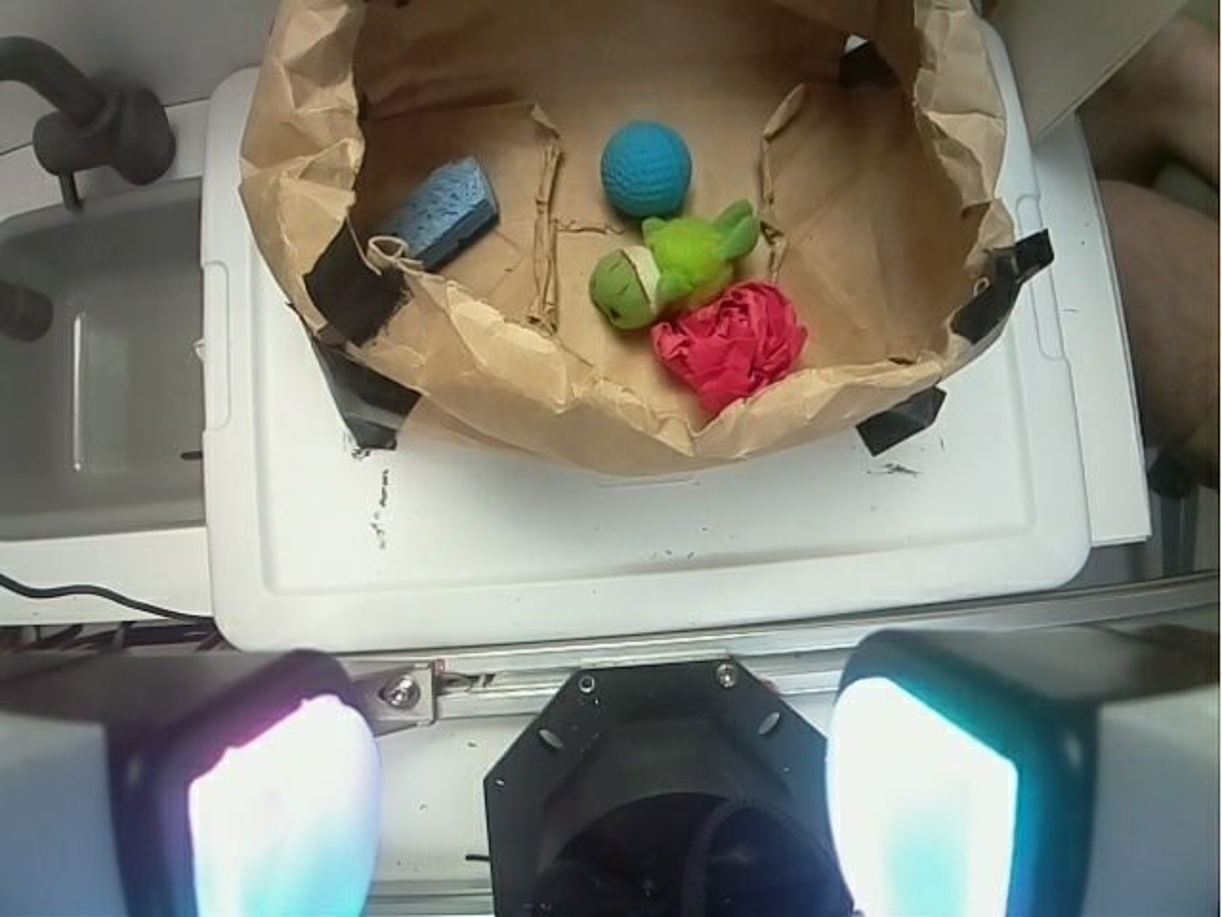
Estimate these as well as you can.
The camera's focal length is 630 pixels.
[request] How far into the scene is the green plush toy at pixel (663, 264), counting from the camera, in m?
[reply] Approx. 0.26m
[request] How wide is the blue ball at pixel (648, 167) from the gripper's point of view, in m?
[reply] Approx. 0.04m
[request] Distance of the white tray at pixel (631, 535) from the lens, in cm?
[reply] Approx. 28cm
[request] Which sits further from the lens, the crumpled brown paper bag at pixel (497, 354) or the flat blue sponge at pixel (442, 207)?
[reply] The flat blue sponge
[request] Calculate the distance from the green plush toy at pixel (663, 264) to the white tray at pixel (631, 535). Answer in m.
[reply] Approx. 0.12m
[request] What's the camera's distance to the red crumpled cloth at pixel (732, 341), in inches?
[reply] Approx. 10in
